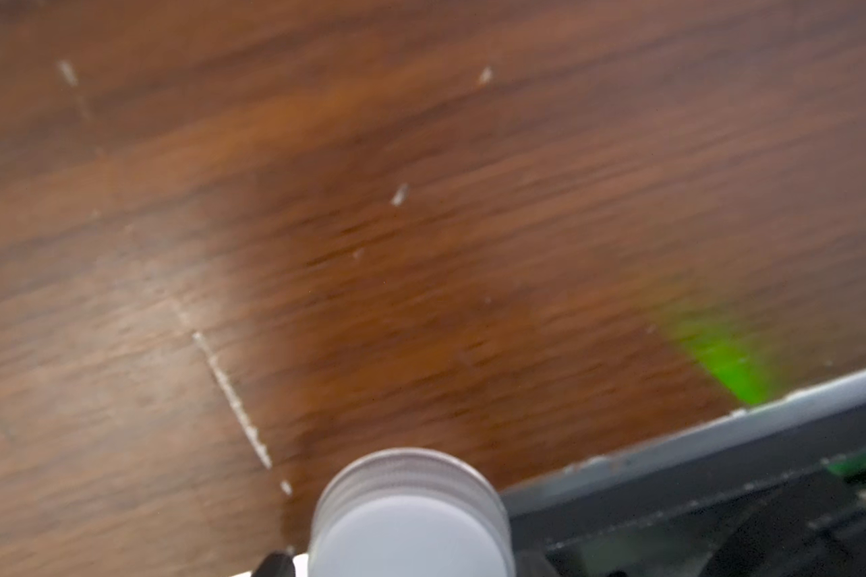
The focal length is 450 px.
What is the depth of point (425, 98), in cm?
7.0
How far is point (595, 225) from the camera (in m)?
0.08
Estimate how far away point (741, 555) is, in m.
0.10
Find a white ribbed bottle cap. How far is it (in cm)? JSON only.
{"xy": [409, 554], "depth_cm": 8.1}
